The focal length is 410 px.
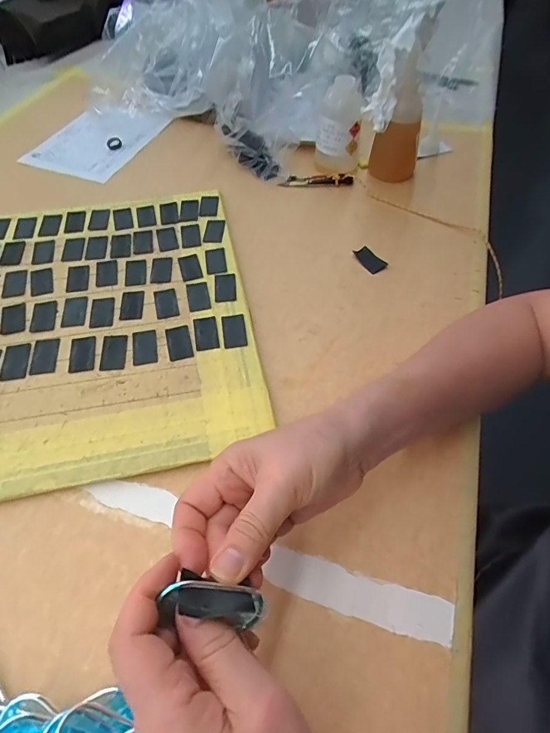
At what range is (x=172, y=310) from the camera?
440 millimetres

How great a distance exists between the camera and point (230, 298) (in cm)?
45.2

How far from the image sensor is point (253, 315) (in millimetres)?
443

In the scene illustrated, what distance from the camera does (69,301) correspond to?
1.475 ft

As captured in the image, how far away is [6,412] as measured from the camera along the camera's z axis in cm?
36.9

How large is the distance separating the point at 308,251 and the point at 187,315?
17.8cm

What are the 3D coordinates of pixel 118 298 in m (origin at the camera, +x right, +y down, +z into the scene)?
(-0.171, -0.075, 0.453)

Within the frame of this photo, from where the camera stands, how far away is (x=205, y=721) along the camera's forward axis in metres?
0.174

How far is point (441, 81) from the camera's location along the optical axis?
2.614 ft

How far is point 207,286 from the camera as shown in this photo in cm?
46.5

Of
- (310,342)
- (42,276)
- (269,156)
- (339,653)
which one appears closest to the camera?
(339,653)

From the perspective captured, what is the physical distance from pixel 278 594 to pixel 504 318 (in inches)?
11.02

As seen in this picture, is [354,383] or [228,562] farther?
[354,383]

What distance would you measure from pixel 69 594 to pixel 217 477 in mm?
147

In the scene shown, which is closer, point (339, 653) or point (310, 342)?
point (339, 653)

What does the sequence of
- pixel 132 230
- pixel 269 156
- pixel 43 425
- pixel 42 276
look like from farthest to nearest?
pixel 269 156 > pixel 132 230 > pixel 42 276 > pixel 43 425

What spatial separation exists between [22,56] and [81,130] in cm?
33.9

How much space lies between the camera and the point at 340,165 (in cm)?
61.4

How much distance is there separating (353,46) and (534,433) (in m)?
0.714

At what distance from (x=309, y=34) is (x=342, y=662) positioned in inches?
32.49

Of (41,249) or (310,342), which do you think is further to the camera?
(41,249)

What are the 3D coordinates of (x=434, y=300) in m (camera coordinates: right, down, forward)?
(0.174, -0.072, 0.452)

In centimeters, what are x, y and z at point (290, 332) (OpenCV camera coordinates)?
(1.6, -3.5, 43.2)
